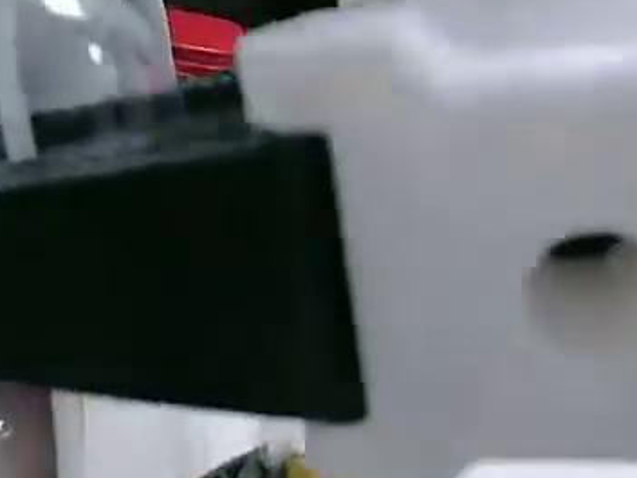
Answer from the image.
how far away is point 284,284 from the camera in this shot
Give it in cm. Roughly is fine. 7 centimetres
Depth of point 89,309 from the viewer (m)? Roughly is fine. 0.07 metres
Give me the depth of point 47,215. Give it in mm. 70 millimetres
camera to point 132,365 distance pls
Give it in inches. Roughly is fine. 3 inches
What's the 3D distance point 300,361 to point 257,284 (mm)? 8 millimetres
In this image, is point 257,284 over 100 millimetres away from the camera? Nope
